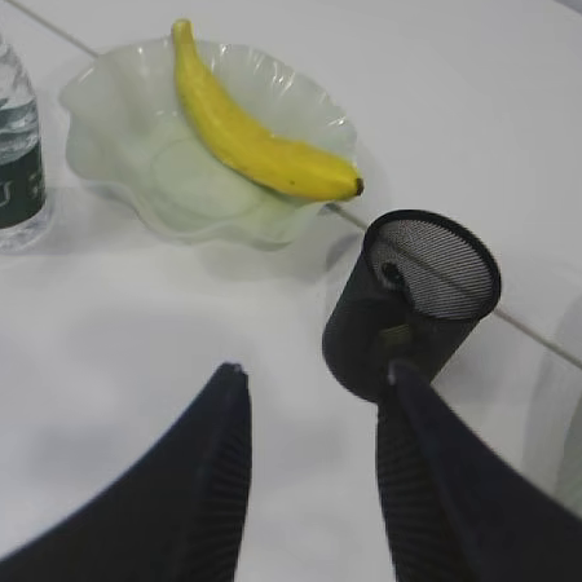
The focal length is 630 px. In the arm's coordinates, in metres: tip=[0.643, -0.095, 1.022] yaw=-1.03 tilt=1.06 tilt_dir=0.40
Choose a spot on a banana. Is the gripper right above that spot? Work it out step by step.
Banana: pixel (252, 131)
Where the gripper would land: below the image
Offset right in the image ≈ 0.019 m
Offset up in the image ≈ 0.316 m
Image right, in the arm's axes = (cos(yaw), sin(yaw)) = (cos(-1.03), sin(-1.03)) = (0.515, -0.857)
Image up, in the arm's axes = (-sin(yaw), cos(yaw)) = (0.857, 0.515)
Move = offset right × image right + offset up × image up = 0.019 × (0.515, -0.857) + 0.316 × (0.857, 0.515) = (0.281, 0.146) m
Target = tip + move = (0.643, -0.095) + (0.281, 0.146) = (0.924, 0.051) m
Length of the move = √(0.281² + 0.146²) = 0.317 m
Lined up (within 0.02 m)? 0.317 ≥ 0.02, so no
